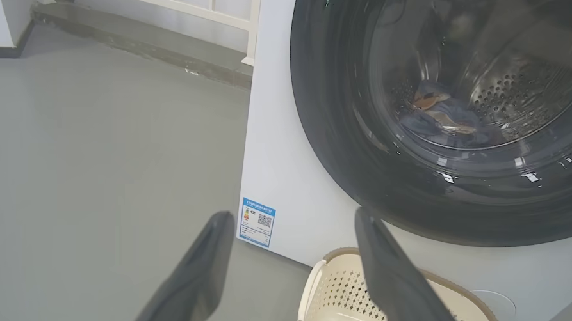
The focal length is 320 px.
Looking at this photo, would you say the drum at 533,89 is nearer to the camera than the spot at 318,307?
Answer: yes
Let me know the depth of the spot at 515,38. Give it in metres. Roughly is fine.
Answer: 0.34 m
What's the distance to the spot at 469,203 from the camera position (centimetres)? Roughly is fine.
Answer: 38 cm
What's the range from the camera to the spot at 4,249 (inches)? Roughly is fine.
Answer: 21 in
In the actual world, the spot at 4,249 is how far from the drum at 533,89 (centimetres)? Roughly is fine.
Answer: 85 cm
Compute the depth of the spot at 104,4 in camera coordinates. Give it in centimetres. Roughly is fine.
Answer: 139 cm
